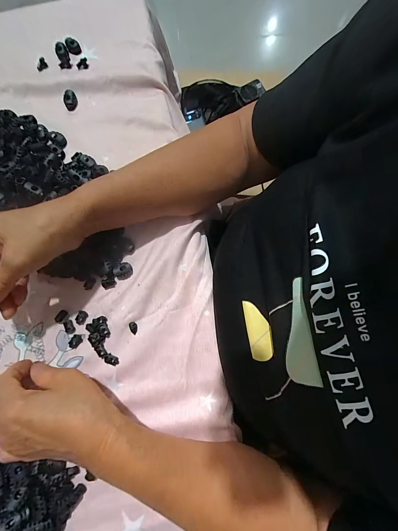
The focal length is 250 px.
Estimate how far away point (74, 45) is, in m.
0.373
